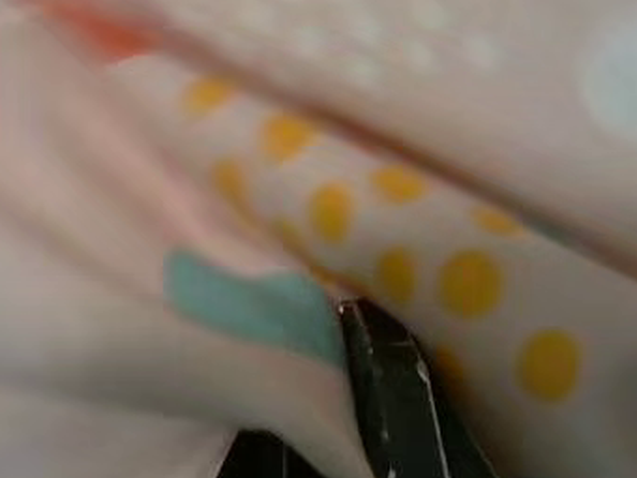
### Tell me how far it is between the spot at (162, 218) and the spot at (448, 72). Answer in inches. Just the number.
1.5

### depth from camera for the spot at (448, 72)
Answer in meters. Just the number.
0.088

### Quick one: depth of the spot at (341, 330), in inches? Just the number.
3.2

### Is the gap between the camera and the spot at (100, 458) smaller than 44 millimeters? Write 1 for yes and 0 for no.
0

